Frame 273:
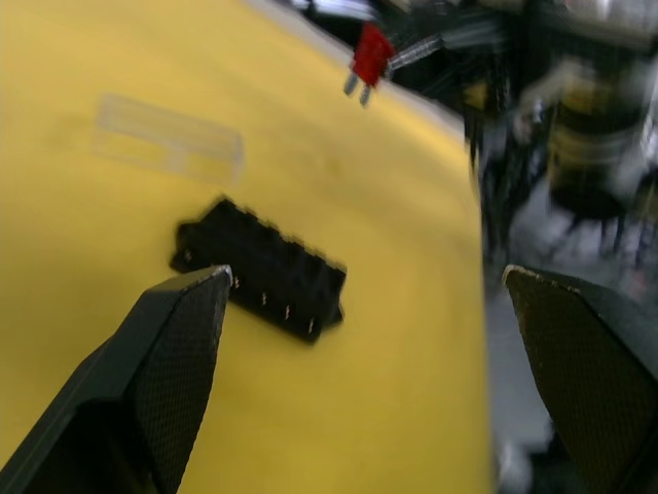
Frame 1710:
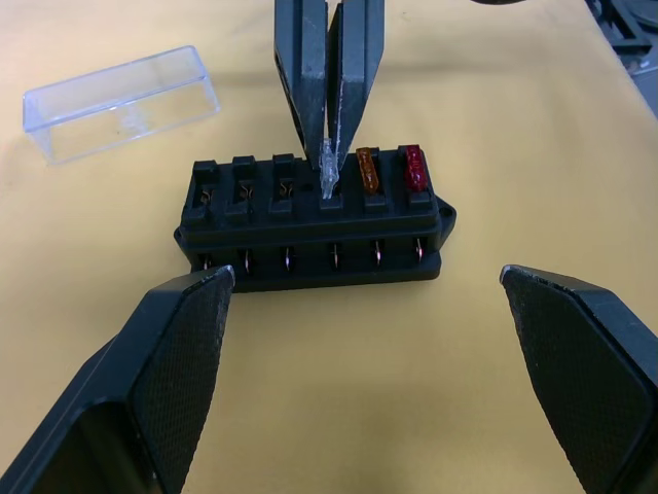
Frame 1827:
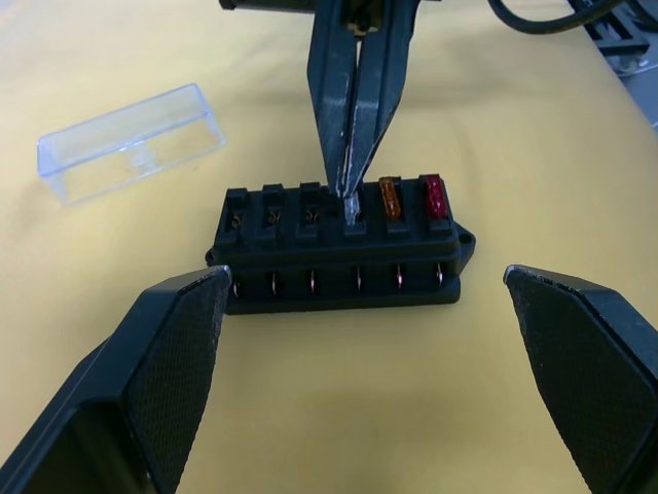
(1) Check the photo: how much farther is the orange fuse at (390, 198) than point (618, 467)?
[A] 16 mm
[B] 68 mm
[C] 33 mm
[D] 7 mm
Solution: [B] 68 mm
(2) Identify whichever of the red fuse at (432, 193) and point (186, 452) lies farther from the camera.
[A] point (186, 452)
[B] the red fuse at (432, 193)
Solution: [B] the red fuse at (432, 193)
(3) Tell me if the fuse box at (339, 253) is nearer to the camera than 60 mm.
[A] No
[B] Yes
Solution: [A] No
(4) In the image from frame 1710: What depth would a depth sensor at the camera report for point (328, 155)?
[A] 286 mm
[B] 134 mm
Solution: [B] 134 mm
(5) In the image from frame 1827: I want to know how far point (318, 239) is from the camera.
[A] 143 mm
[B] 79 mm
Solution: [A] 143 mm
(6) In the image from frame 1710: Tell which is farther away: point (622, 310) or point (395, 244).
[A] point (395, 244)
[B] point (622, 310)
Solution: [A] point (395, 244)
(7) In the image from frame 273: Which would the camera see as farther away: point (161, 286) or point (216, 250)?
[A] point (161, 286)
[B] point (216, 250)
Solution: [B] point (216, 250)
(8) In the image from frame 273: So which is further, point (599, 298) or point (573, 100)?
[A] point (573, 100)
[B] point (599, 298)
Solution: [A] point (573, 100)
